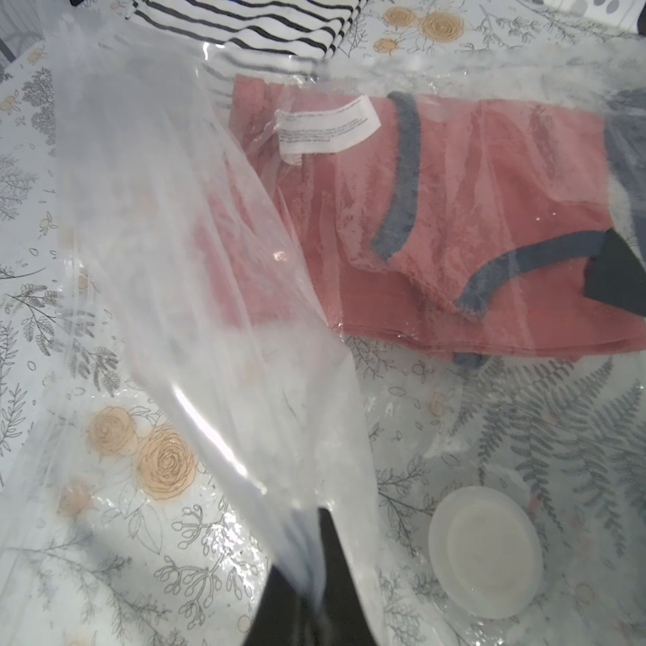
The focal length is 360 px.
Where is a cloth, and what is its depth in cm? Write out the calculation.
Location: (336, 194)
Edges: (429, 353), (451, 100)
Span in pixels = √((451 - 429)² + (353 - 100)²) = 254 px
Real span ≈ 17.8 cm
Distance from the camera = focal length · real span / span in pixels = 360 · 17.8 / 254 = 25.2 cm
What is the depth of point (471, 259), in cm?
22.5
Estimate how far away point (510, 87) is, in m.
0.30
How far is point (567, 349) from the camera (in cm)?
21.6
